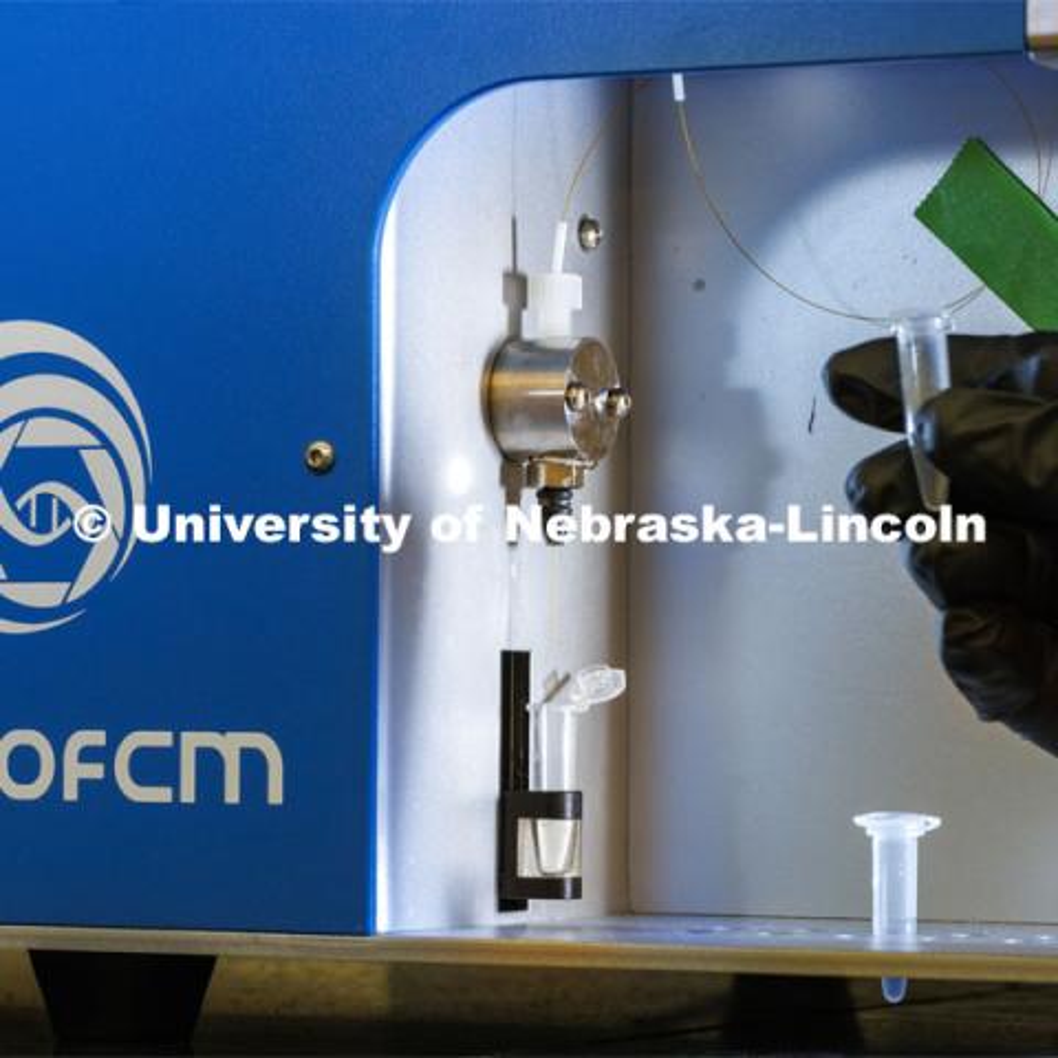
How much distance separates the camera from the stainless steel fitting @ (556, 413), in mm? Estimated at 772 millimetres.
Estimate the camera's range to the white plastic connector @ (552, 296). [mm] It's roughly 792 millimetres from the lens.
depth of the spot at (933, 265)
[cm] The depth is 82.1 centimetres.
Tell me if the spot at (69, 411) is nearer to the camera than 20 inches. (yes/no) no
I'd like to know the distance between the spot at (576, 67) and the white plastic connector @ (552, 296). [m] Around 0.070 metres, point to point.
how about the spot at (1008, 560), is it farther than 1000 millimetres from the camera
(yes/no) no
